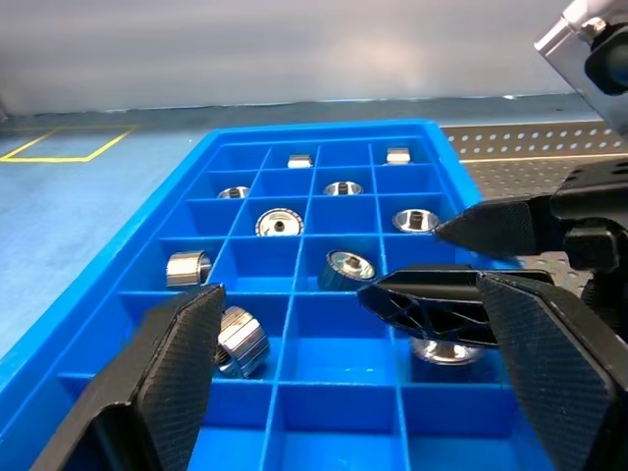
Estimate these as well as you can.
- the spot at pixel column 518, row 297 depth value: 8.5 cm
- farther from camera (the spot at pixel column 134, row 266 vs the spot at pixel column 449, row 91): the spot at pixel column 449, row 91
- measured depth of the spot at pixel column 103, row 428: 5.8 cm
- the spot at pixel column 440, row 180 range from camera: 28.7 cm
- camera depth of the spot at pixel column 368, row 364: 20.1 cm
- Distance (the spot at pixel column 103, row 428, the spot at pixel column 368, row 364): 16.0 cm
